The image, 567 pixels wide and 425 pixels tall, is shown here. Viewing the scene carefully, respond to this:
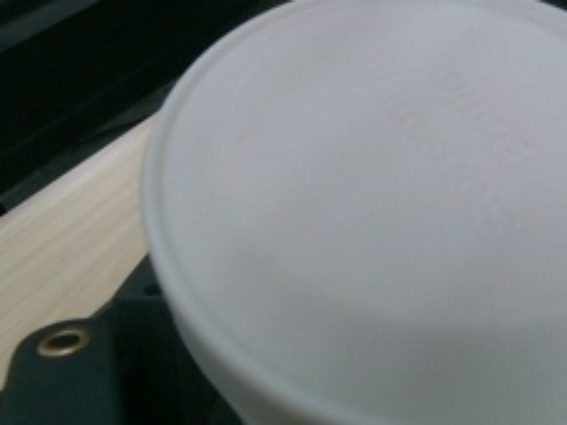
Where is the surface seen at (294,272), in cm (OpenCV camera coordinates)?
(0.1, 0.7, 6.4)

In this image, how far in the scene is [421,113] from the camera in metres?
0.08

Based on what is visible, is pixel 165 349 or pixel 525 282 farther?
pixel 165 349

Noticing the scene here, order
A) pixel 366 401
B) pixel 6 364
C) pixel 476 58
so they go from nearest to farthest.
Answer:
1. pixel 366 401
2. pixel 476 58
3. pixel 6 364

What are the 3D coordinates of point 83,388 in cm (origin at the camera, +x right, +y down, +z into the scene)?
(-2.5, 2.2, 7.2)

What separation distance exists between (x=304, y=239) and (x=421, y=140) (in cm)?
2.3

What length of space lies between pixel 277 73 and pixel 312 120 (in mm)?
12

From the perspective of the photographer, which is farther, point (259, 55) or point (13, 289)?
point (13, 289)

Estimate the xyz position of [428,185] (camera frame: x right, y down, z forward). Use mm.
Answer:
(20, -4, 71)

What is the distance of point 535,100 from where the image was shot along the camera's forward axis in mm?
78

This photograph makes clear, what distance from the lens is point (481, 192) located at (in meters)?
0.07

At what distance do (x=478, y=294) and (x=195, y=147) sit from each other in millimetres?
43

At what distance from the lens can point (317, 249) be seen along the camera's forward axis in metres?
0.07

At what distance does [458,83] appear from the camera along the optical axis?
0.268ft

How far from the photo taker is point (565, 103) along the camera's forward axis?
0.08 m

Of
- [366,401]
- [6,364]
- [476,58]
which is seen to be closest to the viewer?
[366,401]

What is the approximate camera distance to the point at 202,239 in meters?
0.07

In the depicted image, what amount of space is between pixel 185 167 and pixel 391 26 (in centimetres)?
4.4

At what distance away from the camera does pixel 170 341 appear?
8.6 cm

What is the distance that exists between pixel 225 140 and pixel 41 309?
14.64 inches

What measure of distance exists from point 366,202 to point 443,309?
0.02 metres

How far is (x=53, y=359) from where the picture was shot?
3.04 inches
